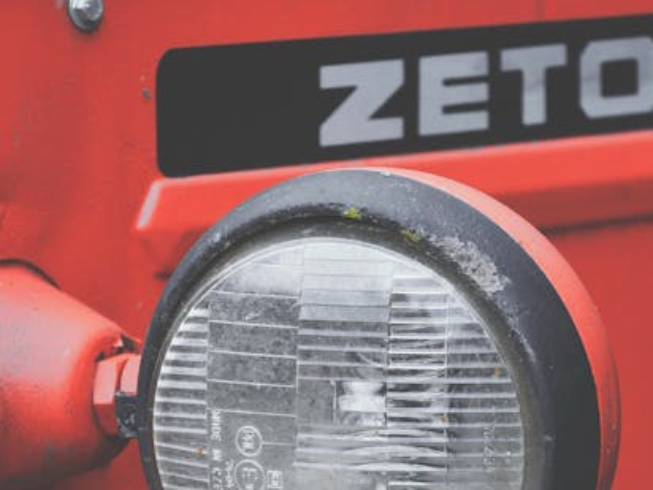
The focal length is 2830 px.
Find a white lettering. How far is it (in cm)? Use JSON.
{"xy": [362, 102], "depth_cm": 129.4}
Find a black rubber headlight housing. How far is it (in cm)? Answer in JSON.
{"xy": [376, 411], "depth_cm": 106.9}
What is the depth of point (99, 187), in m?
1.23
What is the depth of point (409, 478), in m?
1.07
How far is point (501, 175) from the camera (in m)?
1.33
